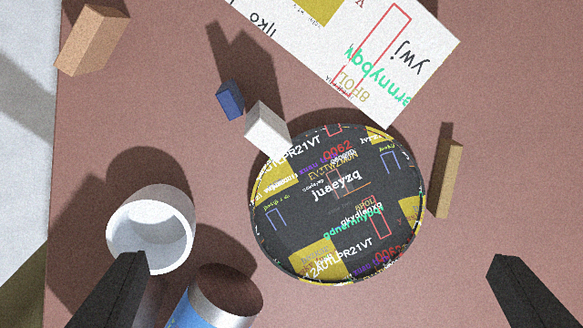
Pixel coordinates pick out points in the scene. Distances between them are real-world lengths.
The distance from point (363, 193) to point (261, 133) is 5 inches.
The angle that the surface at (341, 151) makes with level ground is 0 deg.
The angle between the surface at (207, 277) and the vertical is 0 deg.
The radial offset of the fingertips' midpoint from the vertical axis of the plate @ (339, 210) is 4 inches.
